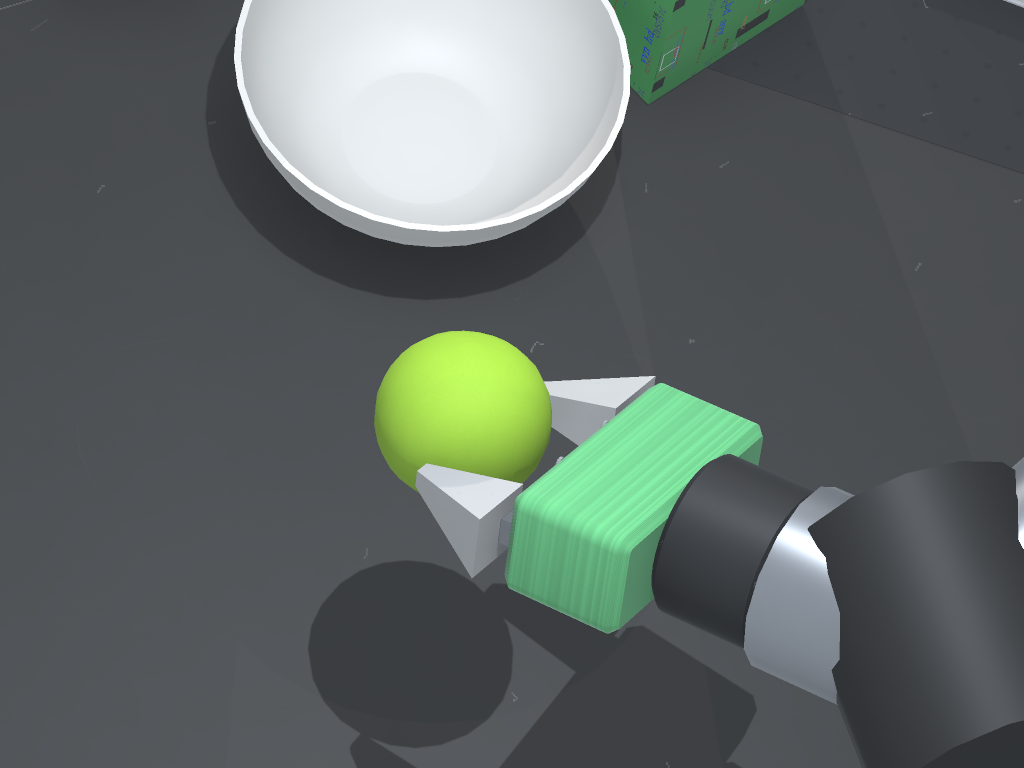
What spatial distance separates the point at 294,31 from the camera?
6.286ft

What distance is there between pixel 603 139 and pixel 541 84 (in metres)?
0.066

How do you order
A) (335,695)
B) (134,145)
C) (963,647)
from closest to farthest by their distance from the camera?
(963,647) < (335,695) < (134,145)

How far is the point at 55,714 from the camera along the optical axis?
1.765 m

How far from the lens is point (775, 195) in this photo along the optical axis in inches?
76.27

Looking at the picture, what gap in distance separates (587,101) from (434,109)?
0.242 feet

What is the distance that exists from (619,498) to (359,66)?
1.311ft

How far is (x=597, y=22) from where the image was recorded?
75.05 inches

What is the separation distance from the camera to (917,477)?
1.565 metres

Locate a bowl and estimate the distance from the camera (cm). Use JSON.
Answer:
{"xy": [433, 108], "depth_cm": 193.4}

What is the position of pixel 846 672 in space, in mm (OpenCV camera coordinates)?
(124, 107, 1565)

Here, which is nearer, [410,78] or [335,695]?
[335,695]

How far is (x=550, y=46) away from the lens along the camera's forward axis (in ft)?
6.333

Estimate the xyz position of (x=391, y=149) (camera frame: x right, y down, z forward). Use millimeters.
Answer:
(-55, -107, 1920)

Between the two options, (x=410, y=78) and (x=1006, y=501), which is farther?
(x=410, y=78)

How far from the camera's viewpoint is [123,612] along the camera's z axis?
70.57 inches

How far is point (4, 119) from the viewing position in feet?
6.260

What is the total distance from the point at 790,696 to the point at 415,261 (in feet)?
0.867
